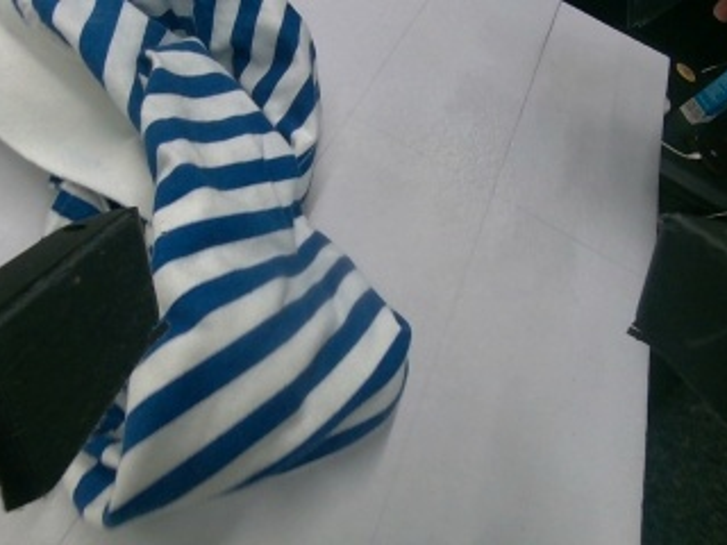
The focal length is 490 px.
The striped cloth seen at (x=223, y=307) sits 0.14 meters from the camera.
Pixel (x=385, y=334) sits 0.17 meters from the camera.
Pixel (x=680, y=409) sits 0.25 meters from the camera.
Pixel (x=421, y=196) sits 0.26 meters from the camera.
